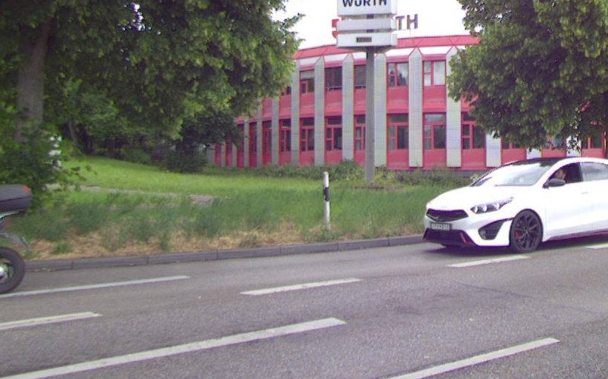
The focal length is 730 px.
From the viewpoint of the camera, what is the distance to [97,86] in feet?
49.8

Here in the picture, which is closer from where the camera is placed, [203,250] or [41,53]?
[203,250]

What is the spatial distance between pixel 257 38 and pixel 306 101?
32545 mm

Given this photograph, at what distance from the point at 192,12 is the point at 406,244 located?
503 centimetres

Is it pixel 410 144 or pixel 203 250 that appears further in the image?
pixel 410 144

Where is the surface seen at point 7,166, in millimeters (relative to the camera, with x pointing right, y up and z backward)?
(-4603, 367, -12274)

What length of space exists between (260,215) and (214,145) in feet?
141

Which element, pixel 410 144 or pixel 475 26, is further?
pixel 410 144

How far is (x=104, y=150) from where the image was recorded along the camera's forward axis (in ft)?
197

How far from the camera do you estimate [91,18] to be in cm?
1140

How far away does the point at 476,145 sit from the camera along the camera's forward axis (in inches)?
1754

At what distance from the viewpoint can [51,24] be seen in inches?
512

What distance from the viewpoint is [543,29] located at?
18324 millimetres

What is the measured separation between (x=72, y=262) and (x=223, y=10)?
411cm

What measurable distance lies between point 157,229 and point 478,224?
485cm

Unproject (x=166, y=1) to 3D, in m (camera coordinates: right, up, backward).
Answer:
(-2.18, 2.94, -12.06)

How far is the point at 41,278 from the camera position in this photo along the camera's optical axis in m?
9.79

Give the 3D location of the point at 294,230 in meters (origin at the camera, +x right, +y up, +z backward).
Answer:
(-0.13, -0.67, -12.86)

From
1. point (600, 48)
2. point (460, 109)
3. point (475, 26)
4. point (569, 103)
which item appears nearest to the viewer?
point (600, 48)

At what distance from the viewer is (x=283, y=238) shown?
39.8ft

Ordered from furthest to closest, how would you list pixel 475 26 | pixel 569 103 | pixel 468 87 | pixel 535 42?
pixel 475 26, pixel 468 87, pixel 569 103, pixel 535 42

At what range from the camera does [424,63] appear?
39467mm

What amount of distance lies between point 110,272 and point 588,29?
11112 mm
